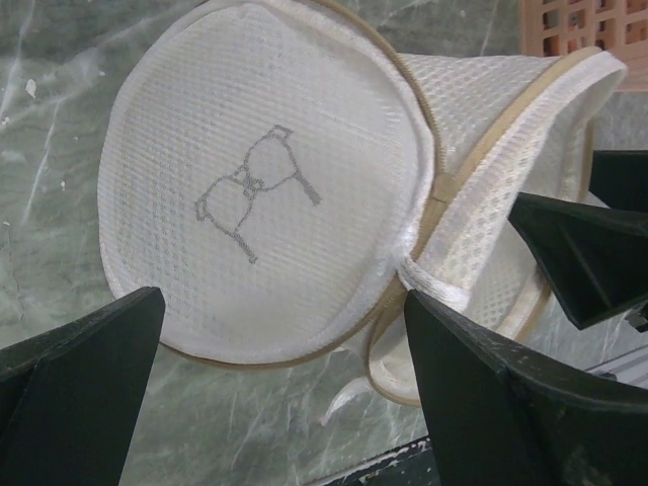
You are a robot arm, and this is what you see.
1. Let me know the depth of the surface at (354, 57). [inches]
6.0 inches
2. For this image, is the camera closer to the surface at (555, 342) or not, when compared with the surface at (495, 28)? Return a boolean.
false
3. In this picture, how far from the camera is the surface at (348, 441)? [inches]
12.7 inches
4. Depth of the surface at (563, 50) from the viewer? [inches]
14.6 inches
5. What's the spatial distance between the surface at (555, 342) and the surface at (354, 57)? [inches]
17.4 inches
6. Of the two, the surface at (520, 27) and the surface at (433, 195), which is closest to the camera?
the surface at (433, 195)
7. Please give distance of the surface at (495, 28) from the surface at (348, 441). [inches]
14.1 inches
